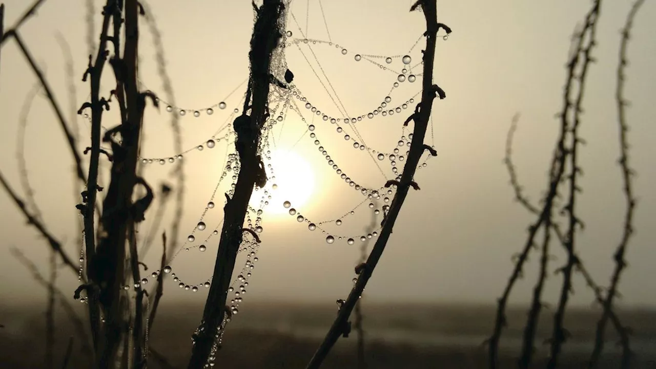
I want to know how far the silhouetted plant stem at (51, 100) is from the camera. Answer in cm. Roughly is fine. Digits only.
=> 34
